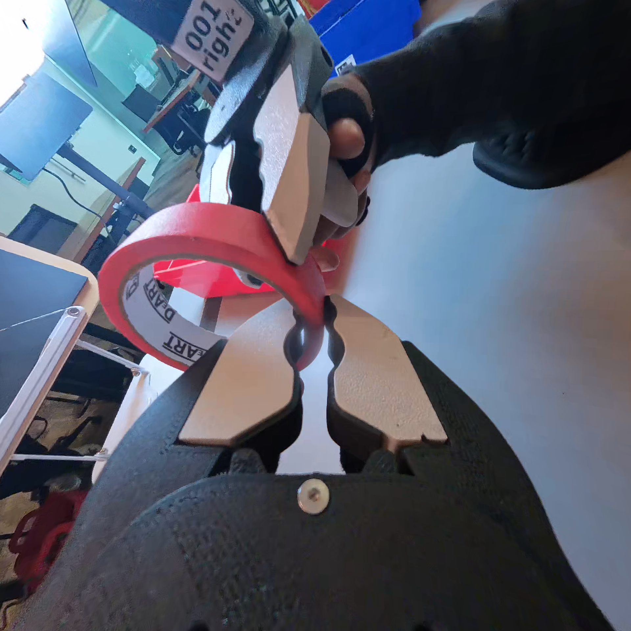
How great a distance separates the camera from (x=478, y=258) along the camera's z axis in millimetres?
253

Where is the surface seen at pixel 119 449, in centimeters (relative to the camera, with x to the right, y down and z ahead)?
(-4.5, 3.1, 6.1)

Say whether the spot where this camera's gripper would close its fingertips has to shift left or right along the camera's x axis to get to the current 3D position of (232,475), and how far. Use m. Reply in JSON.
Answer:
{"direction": "left", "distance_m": 0.017}

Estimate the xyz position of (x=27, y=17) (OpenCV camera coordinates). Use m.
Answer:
(-0.405, -0.417, 0.371)

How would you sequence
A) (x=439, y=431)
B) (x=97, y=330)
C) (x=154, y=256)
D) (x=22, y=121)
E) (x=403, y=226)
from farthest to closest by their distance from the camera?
(x=97, y=330) > (x=22, y=121) > (x=403, y=226) > (x=154, y=256) > (x=439, y=431)

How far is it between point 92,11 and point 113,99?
1.043 m

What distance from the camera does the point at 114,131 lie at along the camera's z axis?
15.609ft

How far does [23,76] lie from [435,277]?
2.311 ft

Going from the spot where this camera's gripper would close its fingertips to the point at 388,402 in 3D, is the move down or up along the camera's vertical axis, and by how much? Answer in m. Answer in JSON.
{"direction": "down", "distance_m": 0.033}

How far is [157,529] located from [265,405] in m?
0.032

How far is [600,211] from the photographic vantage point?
0.704ft

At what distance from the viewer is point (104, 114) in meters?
4.652

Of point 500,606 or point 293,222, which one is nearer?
point 500,606

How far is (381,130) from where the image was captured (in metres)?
0.193

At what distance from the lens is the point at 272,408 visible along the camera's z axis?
7.1 cm

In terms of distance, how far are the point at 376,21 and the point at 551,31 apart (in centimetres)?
46.9

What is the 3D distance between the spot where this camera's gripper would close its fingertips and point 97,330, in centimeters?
203.8

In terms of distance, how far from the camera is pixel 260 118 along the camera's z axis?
12.5 cm

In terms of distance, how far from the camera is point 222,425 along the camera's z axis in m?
0.066

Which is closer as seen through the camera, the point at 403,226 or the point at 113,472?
the point at 113,472

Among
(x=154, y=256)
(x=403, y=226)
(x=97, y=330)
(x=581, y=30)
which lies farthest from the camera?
(x=97, y=330)

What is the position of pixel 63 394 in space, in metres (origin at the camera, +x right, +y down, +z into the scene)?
(-2.301, 0.721, 2.415)

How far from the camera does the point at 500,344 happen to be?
21.1 cm

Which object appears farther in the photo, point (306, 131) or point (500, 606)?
point (306, 131)

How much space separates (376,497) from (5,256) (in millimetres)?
505

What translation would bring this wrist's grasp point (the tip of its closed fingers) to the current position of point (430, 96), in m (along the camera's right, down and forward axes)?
(0.083, -0.149, 0.046)

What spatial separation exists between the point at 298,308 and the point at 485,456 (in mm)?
75
